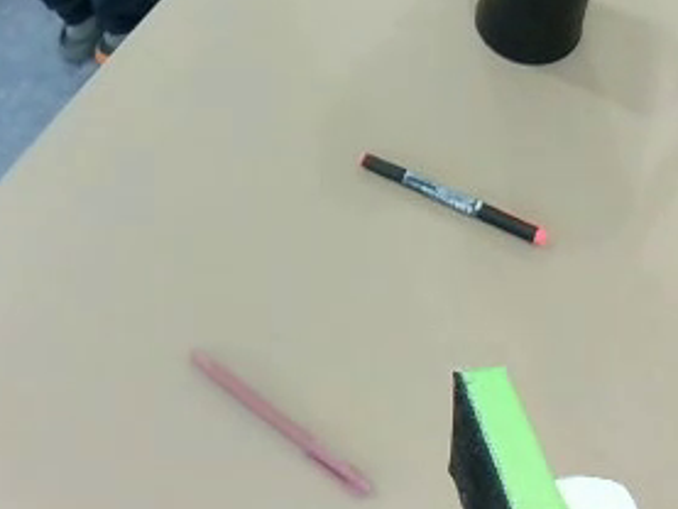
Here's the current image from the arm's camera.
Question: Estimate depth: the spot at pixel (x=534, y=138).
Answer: ~61.3 centimetres.

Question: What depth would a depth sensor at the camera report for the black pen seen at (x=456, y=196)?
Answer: ~58.9 centimetres.

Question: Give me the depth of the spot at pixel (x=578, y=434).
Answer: ~53.7 centimetres.

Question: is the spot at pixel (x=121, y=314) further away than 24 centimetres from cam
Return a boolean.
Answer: True

